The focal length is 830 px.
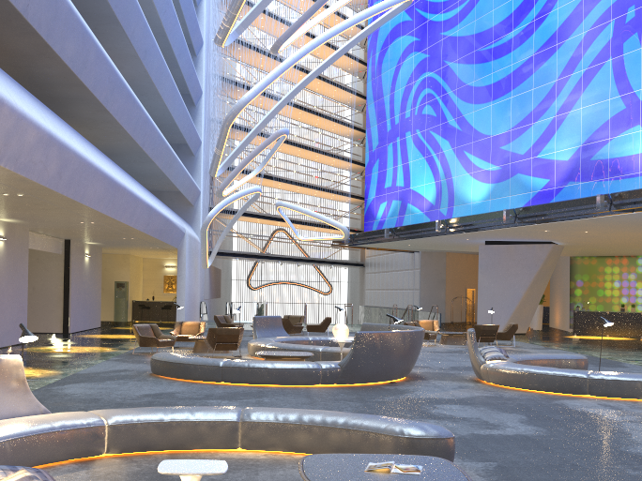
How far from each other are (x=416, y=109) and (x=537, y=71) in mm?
9668

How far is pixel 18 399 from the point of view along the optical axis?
7.90 m

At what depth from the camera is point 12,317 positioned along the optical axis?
75.2ft

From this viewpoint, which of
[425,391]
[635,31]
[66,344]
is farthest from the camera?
[635,31]

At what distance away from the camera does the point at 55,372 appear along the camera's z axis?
1594 centimetres

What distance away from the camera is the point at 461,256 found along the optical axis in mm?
51810

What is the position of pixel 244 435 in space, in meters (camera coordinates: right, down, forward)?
(-0.78, 1.98, 8.32)

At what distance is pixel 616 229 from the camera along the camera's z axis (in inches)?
1199

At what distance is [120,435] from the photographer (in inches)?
312

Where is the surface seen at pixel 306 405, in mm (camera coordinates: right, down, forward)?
(-213, 2418, 12070)

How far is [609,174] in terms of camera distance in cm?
2744

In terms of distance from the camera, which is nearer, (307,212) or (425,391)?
(425,391)

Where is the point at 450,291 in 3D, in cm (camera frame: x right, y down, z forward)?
(785, 309, 5080)

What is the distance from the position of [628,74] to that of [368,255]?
1470 inches

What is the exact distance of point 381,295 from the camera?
193 feet

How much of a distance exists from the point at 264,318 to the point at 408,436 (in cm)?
1534

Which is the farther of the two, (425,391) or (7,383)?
(425,391)

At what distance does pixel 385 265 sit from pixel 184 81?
75.8 ft

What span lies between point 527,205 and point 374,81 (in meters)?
16.2

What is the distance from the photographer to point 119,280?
42.2m

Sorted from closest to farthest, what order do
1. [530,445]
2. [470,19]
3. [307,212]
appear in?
[530,445] → [470,19] → [307,212]

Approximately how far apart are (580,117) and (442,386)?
16.8 m

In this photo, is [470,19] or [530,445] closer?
[530,445]
